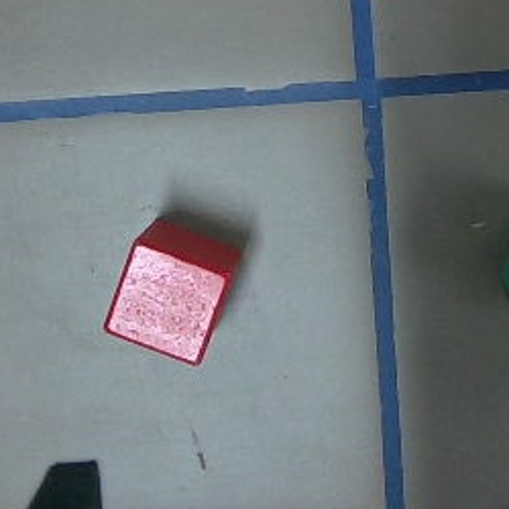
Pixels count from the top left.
(1) Looking at the picture, what's the actual width of the red block? Measure in centimetres. A rough figure will do. Digits only.
Solution: 5
